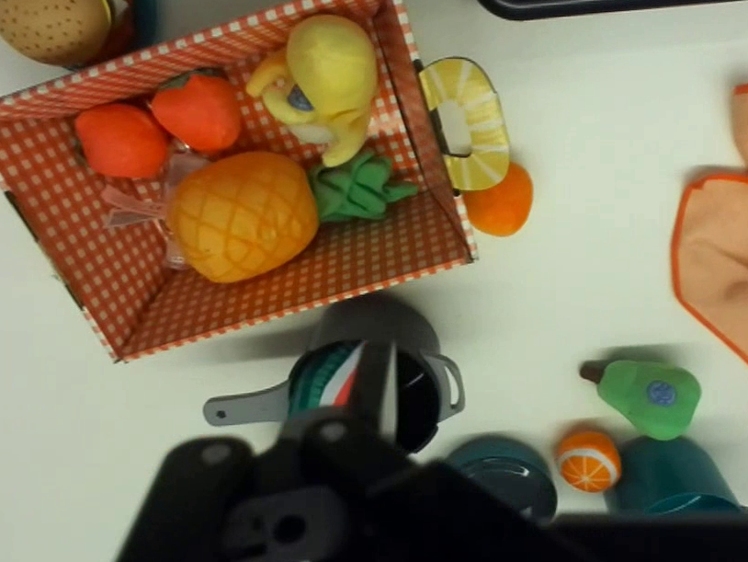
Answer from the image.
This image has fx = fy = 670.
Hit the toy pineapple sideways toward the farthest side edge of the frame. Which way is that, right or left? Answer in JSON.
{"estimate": "right"}
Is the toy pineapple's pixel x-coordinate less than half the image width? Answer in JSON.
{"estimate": "yes"}
